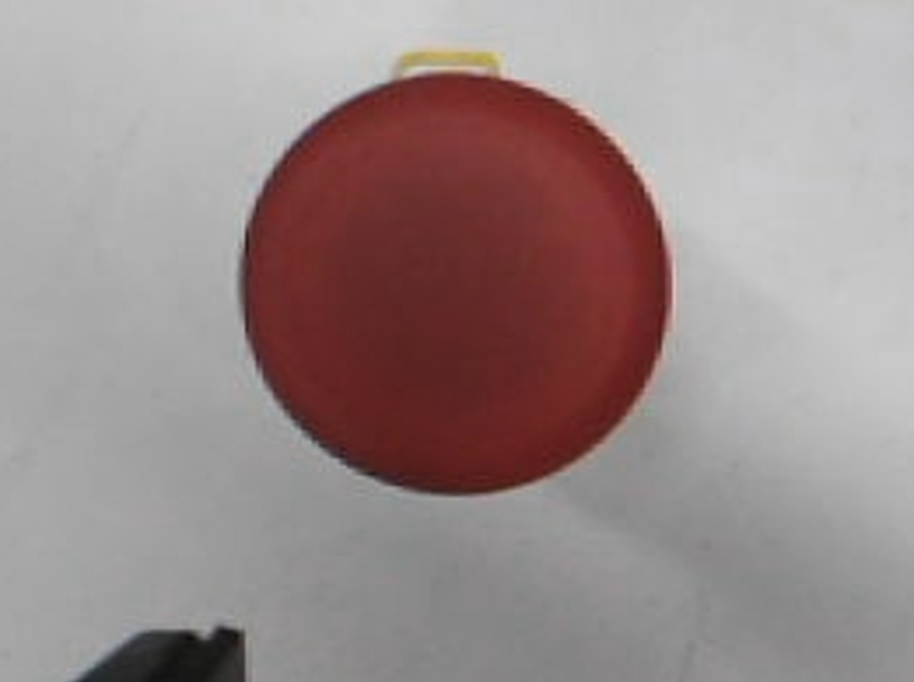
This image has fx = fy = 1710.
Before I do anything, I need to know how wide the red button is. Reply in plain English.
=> Maybe 37 mm.
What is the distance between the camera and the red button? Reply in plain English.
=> It's 152 mm away.
